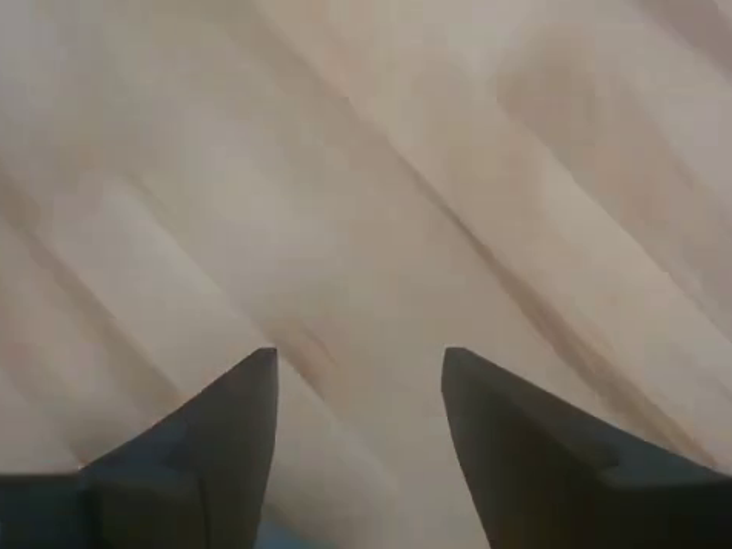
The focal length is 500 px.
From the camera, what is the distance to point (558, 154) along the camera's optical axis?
0.218 m

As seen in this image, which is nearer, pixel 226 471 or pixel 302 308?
pixel 226 471

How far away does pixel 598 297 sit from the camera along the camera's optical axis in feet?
0.707

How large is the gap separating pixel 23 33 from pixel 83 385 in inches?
6.20

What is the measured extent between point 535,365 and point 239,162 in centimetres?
15.1

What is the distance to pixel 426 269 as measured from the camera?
0.212 meters

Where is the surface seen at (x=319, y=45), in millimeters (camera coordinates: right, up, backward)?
(-21, 99, -214)

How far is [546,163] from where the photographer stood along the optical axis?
0.217 metres

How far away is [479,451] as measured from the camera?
0.089 meters

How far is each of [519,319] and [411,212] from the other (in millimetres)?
63

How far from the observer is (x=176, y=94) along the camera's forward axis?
0.209 meters

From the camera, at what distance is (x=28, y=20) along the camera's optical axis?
207 millimetres

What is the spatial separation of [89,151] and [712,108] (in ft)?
0.873

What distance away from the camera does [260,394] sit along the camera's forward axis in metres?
0.082

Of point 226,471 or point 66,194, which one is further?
point 66,194

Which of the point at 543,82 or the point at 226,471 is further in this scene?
the point at 543,82

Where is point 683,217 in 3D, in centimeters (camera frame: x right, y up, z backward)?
(13.2, 2.4, -22.0)

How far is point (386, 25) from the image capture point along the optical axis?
0.710 ft

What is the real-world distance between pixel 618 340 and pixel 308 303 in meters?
0.129

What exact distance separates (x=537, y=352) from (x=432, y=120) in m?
0.106

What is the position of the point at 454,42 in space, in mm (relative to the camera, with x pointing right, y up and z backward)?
(37, 99, -218)
